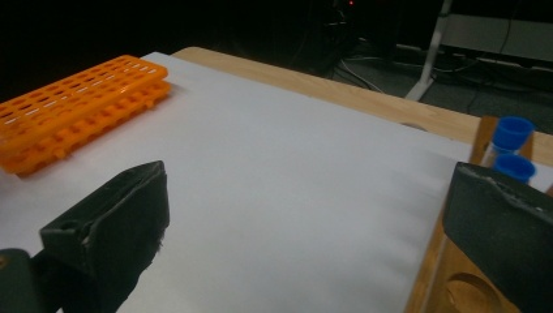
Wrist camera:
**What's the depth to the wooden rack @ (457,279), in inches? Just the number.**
5.5

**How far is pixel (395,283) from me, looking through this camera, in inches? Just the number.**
8.7

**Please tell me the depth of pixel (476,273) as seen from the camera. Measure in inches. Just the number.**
5.4

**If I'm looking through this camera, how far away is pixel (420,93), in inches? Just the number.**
60.2

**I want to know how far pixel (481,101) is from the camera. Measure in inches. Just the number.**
58.1

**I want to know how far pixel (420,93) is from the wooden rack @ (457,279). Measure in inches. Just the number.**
63.1

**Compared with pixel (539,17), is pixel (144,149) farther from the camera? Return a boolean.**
False

